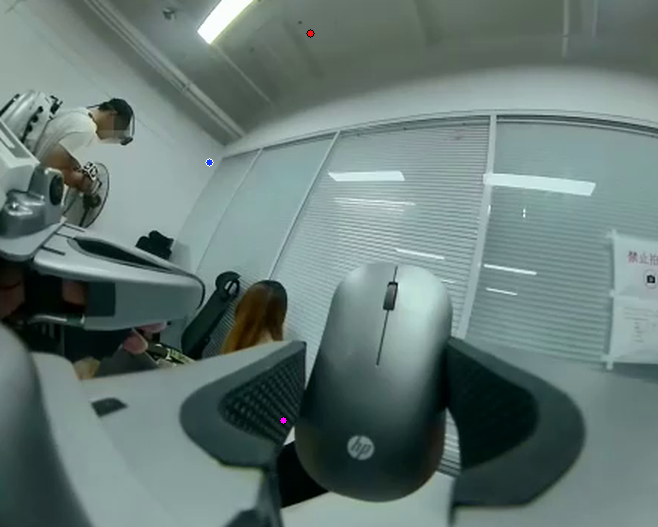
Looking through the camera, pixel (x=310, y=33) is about 160.3 cm away.
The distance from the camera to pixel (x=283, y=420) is 6.7 cm.
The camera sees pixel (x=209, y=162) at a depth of 265.5 cm.
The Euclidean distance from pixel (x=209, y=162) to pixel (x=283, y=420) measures 328.5 cm.
